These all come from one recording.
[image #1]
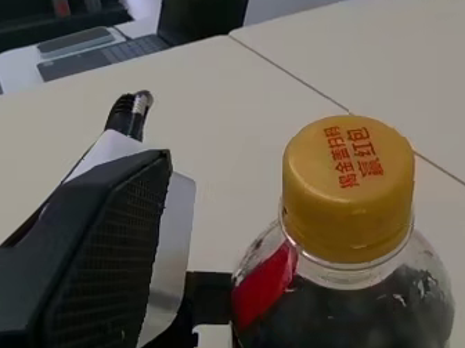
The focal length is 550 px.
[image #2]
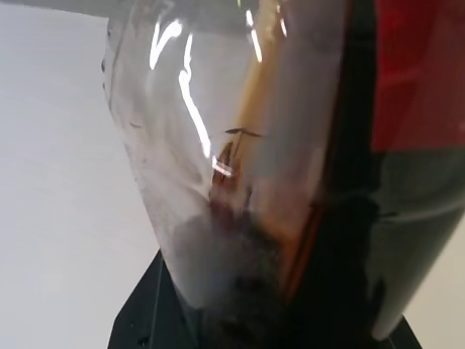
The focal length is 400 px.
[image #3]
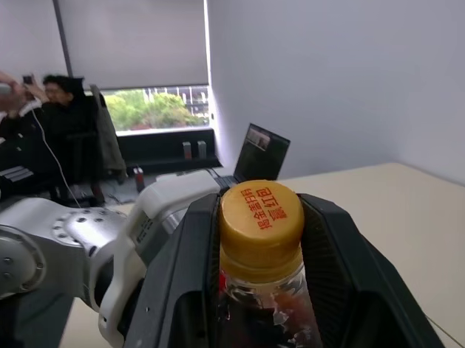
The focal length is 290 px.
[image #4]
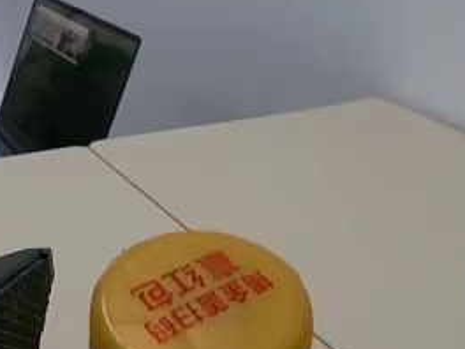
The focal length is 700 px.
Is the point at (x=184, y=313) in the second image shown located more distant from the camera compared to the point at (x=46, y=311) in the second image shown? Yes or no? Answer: No
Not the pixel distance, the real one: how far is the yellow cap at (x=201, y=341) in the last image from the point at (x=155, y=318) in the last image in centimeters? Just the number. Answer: 0.6
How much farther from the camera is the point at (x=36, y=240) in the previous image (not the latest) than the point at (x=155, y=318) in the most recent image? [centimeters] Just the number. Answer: 12.6
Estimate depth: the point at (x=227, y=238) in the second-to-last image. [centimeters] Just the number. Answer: 8.5
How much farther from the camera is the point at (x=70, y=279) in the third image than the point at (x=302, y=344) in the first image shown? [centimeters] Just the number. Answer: 7.8
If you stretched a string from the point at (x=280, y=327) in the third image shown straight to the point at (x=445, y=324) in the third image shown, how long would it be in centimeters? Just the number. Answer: 30.8
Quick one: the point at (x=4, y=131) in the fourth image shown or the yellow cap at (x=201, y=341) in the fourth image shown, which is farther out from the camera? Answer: point at (x=4, y=131) in the fourth image shown
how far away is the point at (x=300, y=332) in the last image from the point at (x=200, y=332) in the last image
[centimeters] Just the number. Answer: 1.2
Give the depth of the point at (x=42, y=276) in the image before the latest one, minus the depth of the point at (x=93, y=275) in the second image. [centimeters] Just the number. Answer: -19.9
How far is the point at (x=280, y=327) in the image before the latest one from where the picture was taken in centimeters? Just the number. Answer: 10.1
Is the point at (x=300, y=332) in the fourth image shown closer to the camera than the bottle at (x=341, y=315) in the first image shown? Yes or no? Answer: Yes
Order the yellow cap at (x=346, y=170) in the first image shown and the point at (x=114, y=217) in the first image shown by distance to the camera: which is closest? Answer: point at (x=114, y=217) in the first image shown
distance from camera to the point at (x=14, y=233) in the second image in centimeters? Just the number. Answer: 40.8
